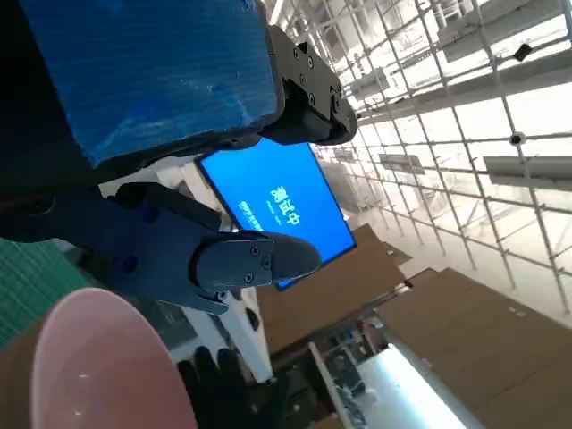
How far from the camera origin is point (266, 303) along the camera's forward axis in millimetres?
3223

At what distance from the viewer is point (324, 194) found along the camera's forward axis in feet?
4.263

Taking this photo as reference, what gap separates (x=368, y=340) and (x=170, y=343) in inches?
92.93

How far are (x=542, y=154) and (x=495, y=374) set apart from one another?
1738 mm

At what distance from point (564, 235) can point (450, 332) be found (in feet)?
4.208

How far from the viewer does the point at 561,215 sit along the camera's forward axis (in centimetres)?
284.0

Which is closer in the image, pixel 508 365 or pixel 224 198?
pixel 224 198

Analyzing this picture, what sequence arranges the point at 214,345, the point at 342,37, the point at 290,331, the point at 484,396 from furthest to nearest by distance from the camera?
1. the point at 342,37
2. the point at 290,331
3. the point at 484,396
4. the point at 214,345

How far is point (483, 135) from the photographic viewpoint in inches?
128.08

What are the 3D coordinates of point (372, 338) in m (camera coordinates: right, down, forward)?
(0.817, 1.136, 3.267)

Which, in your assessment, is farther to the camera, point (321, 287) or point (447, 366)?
point (321, 287)

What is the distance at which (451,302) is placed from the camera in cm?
290.8

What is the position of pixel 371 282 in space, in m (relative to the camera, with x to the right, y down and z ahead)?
(0.860, 0.657, 3.482)

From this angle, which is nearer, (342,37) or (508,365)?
(508,365)

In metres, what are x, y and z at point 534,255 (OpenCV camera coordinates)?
(2.296, 0.354, 3.197)

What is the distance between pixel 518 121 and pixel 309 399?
9.041ft

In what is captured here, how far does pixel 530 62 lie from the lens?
2.477 meters

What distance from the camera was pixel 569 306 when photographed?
2.790 meters

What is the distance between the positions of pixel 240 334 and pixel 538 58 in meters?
2.743

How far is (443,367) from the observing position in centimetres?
238.6

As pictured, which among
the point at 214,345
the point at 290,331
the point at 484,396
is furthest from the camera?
the point at 290,331

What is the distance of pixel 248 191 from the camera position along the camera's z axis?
1.221 m

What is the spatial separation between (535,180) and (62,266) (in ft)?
11.090
